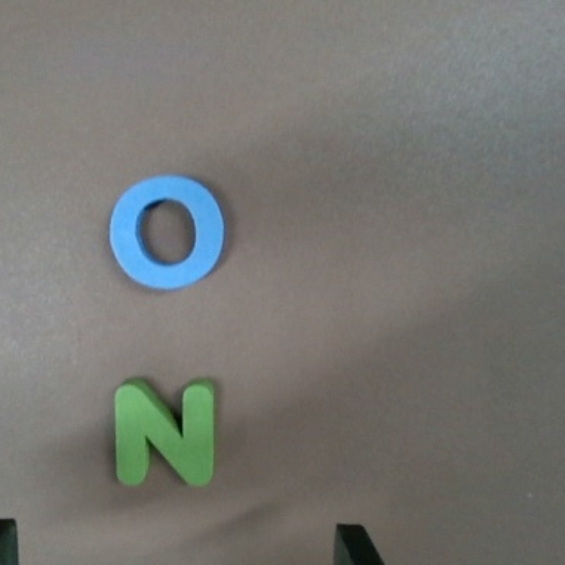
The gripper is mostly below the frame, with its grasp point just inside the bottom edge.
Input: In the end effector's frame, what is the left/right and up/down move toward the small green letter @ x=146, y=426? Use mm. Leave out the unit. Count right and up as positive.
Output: (-10, 34)
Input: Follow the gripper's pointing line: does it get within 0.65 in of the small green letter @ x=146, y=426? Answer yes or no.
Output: No
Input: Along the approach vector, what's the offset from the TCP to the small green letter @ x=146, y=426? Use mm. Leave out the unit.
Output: 13
